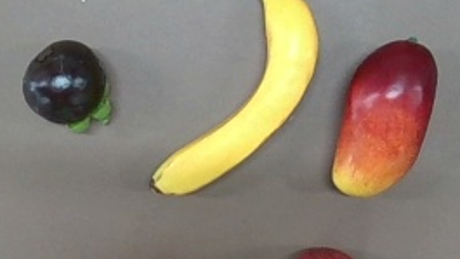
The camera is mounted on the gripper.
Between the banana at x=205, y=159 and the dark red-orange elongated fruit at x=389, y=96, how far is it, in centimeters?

About 14.2 centimeters apart.

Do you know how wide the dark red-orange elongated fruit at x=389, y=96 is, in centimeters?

Around 6.0 centimeters across.

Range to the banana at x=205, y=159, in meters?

Roughly 0.512 meters.

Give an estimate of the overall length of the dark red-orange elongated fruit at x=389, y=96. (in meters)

Maybe 0.115 meters.

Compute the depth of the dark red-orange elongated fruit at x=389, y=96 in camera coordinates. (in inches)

I'd say 18.9 inches.

